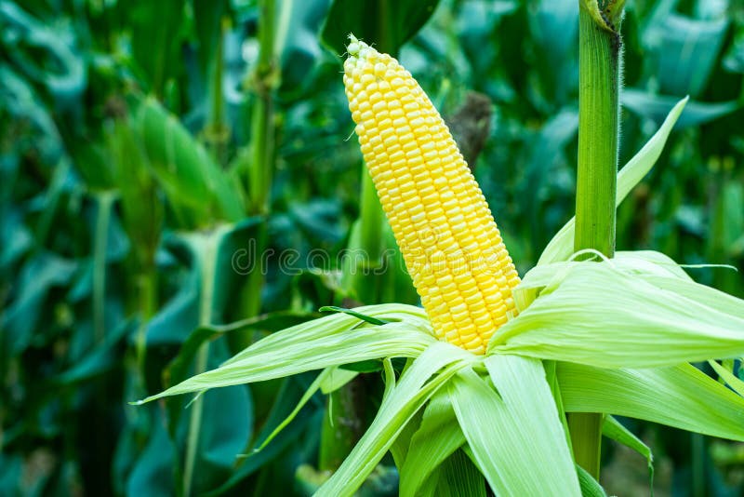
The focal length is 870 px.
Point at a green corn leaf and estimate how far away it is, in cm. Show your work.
Pixel: (309, 356)
Endpoints: (141, 401), (431, 337)
Apparent span = √((431 − 141)² + (401 − 337)²) = 297 px
True span ≈ 16.0 cm
Distance = focal length × true span ÷ apparent span = 870 × 16.0 ÷ 297 = 46.9 cm
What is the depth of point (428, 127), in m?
0.472
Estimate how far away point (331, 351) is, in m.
0.466
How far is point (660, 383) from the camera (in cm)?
42.9
